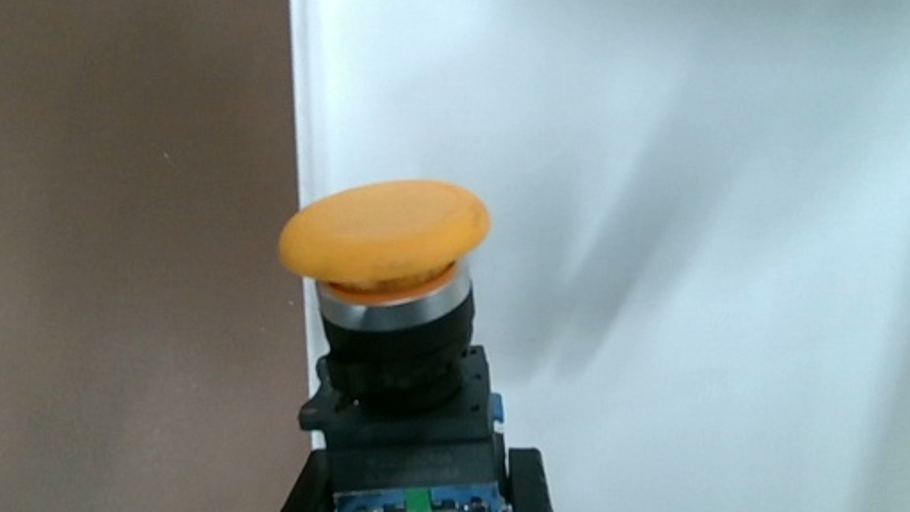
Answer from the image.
Measured across, the yellow button near (384,238) comes to 4 cm.
